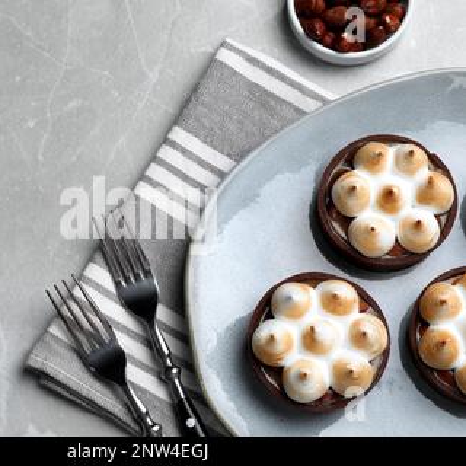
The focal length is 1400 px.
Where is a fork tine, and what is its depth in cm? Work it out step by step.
Location: (85, 312)
Edges: (72, 275), (102, 344)
Span in the image = √((102 − 72)² + (344 − 275)²) = 75 px
Real span ≈ 4.3 cm
Distance = focal length × real span / span in the image = 1400 × 4.3 / 75 = 80.3 cm
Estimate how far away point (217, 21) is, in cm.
86.0
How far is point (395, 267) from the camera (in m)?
0.78
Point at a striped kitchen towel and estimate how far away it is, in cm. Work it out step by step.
Location: (178, 203)
Edges: (93, 409), (262, 54)
Span in the image = √((262 − 93)² + (409 − 54)²) = 393 px
Real span ≈ 23.2 cm
Distance = focal length × real span / span in the image = 1400 × 23.2 / 393 = 82.6 cm
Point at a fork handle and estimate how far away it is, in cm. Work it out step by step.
Location: (176, 388)
Edges: (152, 324), (195, 436)
Span in the image = √((195 − 152)² + (436 − 324)²) = 120 px
Real span ≈ 6.8 cm
Distance = focal length × real span / span in the image = 1400 × 6.8 / 120 = 79.3 cm
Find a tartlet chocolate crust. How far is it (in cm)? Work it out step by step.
Location: (275, 372)
Edges: (262, 383), (372, 297)
Span in the image = √((372 − 262)² + (383 − 297)²) = 140 px
Real span ≈ 7.7 cm
Distance = focal length × real span / span in the image = 1400 × 7.7 / 140 = 77.0 cm
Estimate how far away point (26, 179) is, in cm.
85.4
